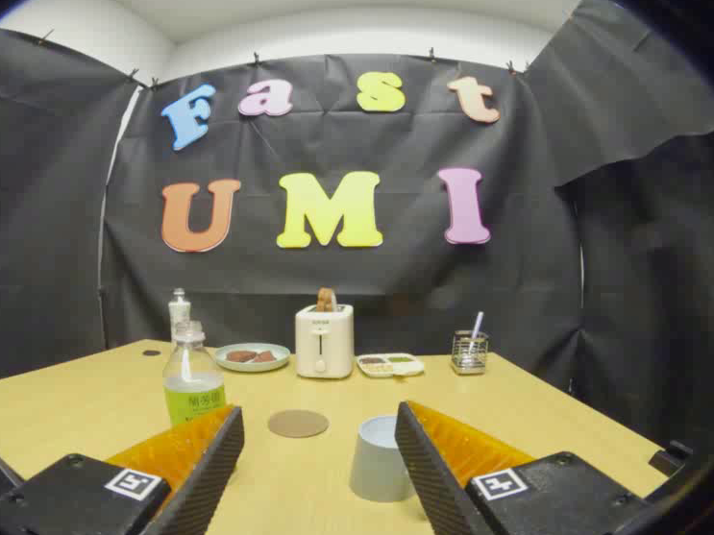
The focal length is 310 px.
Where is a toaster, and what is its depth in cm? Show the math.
Pixel: (325, 340)
Opposite edges: (295, 341), (353, 341)
Apparent span = 353 - 295 = 58 px
Real span ≈ 12.8 cm
Depth = focal length · real span / apparent span = 310 · 12.8 / 58 = 68.4 cm
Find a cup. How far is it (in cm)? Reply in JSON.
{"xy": [380, 459], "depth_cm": 23.6}
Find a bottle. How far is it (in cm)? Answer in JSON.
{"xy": [192, 375], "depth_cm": 25.8}
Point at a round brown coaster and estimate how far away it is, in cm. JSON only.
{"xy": [297, 423], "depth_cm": 43.6}
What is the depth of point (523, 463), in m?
0.07
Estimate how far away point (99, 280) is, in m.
1.01
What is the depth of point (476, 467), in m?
0.08
